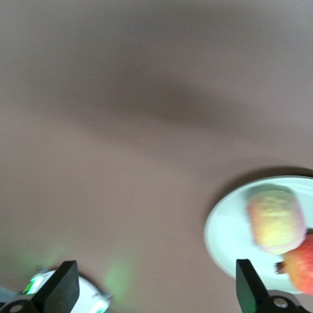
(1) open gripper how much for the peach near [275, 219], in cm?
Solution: approximately 6.1cm
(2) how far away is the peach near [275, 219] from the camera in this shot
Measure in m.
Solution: approximately 0.310m
